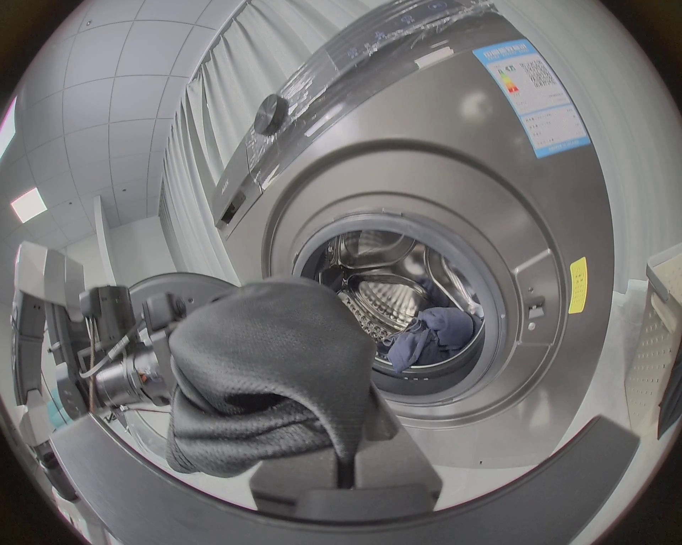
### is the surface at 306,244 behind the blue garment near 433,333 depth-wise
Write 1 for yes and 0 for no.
0

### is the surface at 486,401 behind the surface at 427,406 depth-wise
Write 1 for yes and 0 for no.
0

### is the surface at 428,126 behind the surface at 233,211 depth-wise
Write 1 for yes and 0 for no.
0

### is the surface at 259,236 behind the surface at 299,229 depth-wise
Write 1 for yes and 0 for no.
1

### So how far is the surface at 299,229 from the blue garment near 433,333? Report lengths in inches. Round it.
13 in

